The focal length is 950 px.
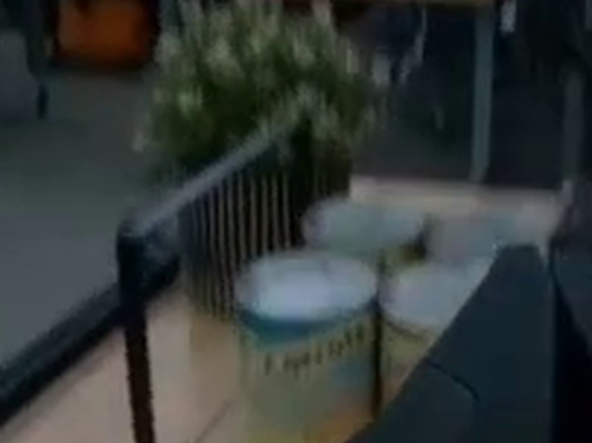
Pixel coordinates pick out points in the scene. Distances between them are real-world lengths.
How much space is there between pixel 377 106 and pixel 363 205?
0.198 m

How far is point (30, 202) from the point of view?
347.2 cm

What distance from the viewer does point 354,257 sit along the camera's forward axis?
0.484 m

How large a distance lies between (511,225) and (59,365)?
0.324 m

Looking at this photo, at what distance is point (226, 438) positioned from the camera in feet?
1.708

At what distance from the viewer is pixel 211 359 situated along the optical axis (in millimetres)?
676

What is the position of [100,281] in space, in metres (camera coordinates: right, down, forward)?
(-0.534, 0.162, 2.861)

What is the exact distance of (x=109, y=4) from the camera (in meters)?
4.584

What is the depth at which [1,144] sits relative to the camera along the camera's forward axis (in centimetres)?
409.7

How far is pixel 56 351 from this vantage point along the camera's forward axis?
2.234ft

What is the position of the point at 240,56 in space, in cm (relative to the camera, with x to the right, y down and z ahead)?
(-3.6, -11.6, 67.4)

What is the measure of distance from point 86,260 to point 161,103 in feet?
7.708

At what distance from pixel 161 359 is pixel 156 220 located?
256mm

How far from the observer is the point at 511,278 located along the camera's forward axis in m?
0.096

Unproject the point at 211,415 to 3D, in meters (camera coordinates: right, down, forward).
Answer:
(-0.048, 0.117, 0.610)

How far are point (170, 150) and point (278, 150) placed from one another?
0.269 ft

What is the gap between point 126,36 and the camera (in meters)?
4.605
